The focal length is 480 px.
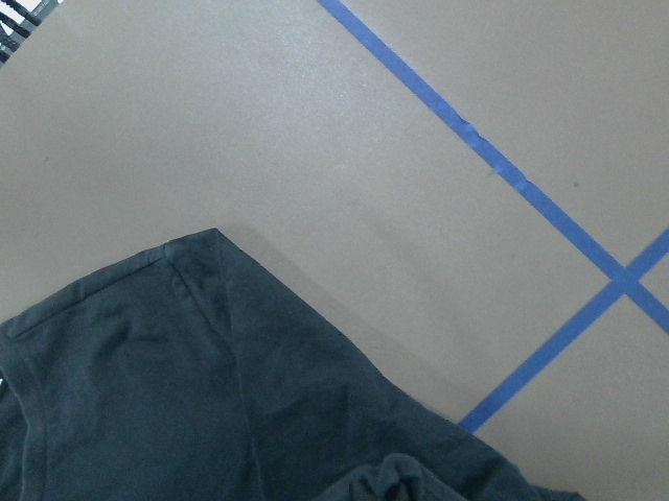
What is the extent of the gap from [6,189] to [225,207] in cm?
16.6

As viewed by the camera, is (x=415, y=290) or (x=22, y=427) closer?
(x=415, y=290)

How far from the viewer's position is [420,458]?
263 mm

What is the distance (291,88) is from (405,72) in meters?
0.074

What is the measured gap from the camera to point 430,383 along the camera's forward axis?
0.947 feet

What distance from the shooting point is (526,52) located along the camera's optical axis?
0.293 meters

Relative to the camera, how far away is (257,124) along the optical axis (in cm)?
31.9

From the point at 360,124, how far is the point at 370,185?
40 millimetres

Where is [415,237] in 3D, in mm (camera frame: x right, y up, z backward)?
(49, 7, -297)

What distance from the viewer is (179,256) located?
0.318 metres

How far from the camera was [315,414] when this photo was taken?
0.289 meters

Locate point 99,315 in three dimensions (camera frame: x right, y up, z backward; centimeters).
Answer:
(-15.8, -4.5, -32.4)

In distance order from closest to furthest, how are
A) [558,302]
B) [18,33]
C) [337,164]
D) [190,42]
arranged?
[558,302]
[337,164]
[190,42]
[18,33]

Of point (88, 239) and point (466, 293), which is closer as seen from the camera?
point (466, 293)

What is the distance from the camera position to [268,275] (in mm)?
303

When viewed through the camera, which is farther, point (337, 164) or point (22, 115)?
point (22, 115)

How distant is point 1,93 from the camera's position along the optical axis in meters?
0.353

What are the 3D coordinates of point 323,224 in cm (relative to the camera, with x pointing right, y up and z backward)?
(-0.8, 1.5, -30.7)

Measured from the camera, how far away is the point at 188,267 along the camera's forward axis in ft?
1.036

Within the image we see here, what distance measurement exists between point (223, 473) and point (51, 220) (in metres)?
0.208

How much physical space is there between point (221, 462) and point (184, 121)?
0.225 metres

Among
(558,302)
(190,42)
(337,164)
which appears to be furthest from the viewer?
(190,42)

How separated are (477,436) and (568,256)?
0.118 meters
